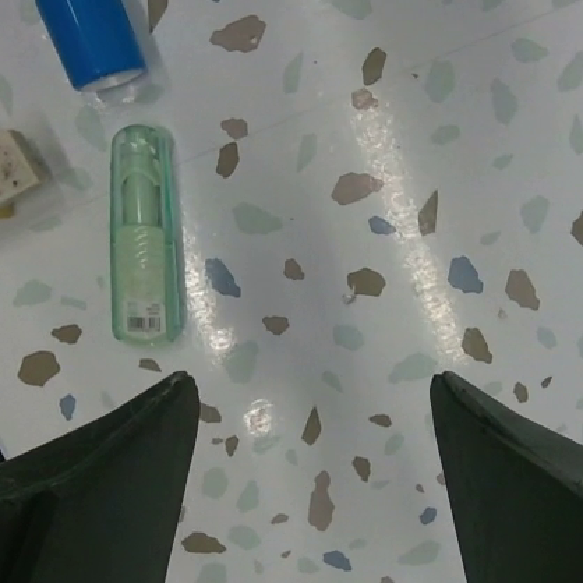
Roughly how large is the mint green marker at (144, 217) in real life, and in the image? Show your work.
True span ≈ 8.4 cm
Endpoints: (142, 125), (147, 343)
Span in pixels = √((147 - 142)² + (343 - 125)²) = 218 px
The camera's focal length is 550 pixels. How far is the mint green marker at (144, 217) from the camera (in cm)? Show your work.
Distance from the camera = focal length · true span / span in pixels = 550 · 8.4 / 218 = 21.2 cm
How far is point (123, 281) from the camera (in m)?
0.21
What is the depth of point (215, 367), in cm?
23.9
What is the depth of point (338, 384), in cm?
24.3
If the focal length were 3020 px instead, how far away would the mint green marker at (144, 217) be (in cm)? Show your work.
Distance from the camera = focal length · true span / span in pixels = 3020 · 8.4 / 218 = 116.4 cm
